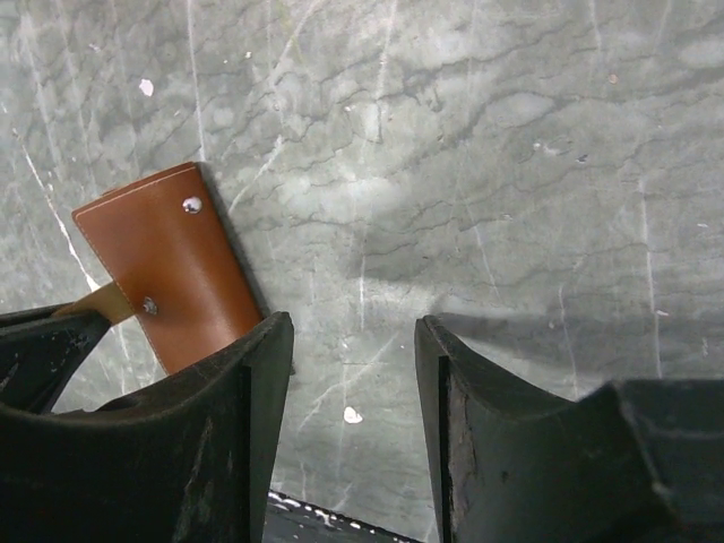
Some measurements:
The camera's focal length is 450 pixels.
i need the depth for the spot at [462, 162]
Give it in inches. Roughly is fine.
5
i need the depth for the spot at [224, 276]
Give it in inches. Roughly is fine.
7
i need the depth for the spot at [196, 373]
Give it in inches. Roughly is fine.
4
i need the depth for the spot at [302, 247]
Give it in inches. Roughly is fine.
7
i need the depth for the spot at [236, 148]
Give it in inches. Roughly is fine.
6
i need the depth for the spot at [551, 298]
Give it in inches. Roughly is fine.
5
